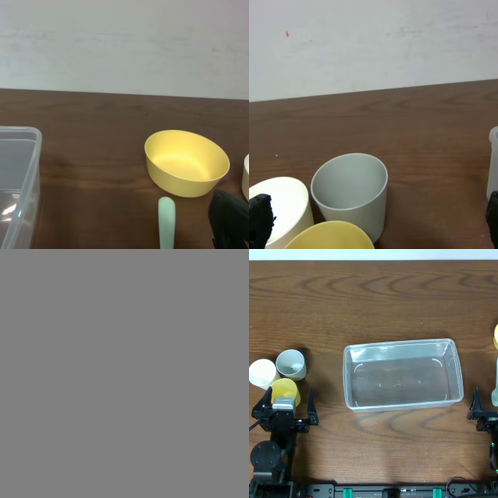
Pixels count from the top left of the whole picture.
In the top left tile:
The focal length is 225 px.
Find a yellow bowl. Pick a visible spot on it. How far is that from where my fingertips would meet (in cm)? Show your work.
Where the fingertips would meet: pixel (98, 206), depth: about 9.5 cm
Yellow bowl: pixel (186, 162), depth: about 37.9 cm
Ahead = object depth - fingertip depth = 37.9 - 9.5 = 28.4 cm
Right of the fingertips: about 14.9 cm
Down from the fingertips: about 3.2 cm
Total distance = sqrt(ahead^2 + right^2 + down^2) = sqrt(28.4^2 + 14.9^2 + 3.2^2) = 32.2 cm
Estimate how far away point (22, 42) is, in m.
0.53
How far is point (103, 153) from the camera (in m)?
0.40
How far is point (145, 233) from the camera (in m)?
0.27
